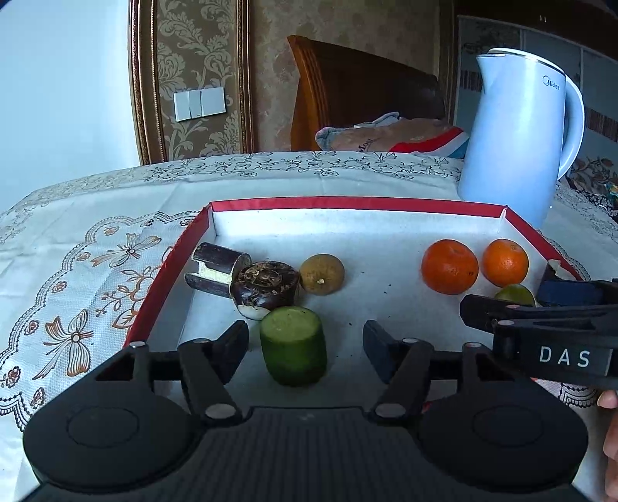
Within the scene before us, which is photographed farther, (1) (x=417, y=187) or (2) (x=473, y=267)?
(1) (x=417, y=187)

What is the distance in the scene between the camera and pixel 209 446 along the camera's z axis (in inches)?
1.85

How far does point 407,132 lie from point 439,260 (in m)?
1.24

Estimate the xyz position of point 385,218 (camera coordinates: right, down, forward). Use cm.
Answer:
(7.4, -3.6, 26.1)

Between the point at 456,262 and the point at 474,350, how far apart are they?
0.12m

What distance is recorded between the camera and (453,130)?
1520 mm

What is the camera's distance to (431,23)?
5.604 feet

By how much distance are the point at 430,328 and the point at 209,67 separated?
91.3 centimetres

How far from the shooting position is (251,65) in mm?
844

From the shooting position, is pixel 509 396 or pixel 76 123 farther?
pixel 76 123

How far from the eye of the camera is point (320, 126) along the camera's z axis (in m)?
1.05

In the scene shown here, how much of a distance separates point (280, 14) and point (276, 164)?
0.88 m

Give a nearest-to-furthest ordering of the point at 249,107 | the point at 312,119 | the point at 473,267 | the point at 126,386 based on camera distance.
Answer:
the point at 126,386
the point at 473,267
the point at 249,107
the point at 312,119

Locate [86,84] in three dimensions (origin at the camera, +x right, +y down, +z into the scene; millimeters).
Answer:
(-590, -464, 503)

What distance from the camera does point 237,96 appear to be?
83.8cm

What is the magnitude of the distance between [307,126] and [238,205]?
3.084 feet

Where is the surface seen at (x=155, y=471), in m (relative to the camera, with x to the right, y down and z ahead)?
(-0.028, 0.040, 0.037)

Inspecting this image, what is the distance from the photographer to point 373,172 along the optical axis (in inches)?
16.81

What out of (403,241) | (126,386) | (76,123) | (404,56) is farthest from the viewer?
(404,56)

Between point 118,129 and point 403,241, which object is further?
point 118,129

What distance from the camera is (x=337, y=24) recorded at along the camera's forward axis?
1.05 metres

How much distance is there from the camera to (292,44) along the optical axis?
917 millimetres

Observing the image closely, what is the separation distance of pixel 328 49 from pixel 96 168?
3.359 ft
